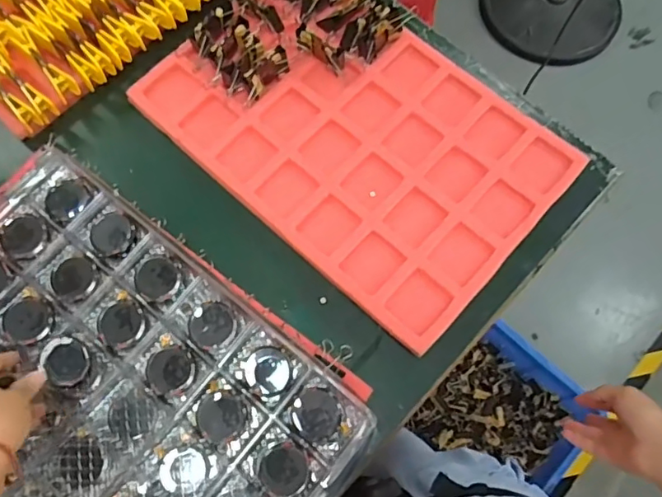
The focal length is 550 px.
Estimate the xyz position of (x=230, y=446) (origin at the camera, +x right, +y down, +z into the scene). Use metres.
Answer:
(-0.095, 0.185, 0.509)

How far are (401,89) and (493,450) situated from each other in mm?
885

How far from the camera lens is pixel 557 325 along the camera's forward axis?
1553 millimetres

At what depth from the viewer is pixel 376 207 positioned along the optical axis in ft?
2.22

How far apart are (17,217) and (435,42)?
0.58 m

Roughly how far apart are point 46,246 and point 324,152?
0.34 metres

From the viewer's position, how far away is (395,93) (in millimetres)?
727

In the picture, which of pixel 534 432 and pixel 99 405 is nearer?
pixel 99 405

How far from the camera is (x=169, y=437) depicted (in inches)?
19.94

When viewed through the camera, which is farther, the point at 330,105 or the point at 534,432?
the point at 534,432

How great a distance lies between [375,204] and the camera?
0.68 meters

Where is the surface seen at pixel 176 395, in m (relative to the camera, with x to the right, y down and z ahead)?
(-0.148, 0.140, 0.516)

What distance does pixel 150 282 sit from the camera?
53.7 cm

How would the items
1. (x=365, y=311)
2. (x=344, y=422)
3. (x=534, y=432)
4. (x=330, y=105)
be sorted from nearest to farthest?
(x=344, y=422) < (x=365, y=311) < (x=330, y=105) < (x=534, y=432)

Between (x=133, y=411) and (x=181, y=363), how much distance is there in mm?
64

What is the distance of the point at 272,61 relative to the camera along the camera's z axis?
70.5 centimetres

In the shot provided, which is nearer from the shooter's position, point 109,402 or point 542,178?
point 109,402

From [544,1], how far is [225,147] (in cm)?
145.4

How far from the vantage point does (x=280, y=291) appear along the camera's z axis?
66.2 cm

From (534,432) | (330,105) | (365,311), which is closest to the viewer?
(365,311)

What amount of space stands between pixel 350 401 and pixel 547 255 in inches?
13.33

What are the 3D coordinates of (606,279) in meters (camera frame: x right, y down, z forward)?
(0.764, 0.087, 1.594)

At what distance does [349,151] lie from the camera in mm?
698
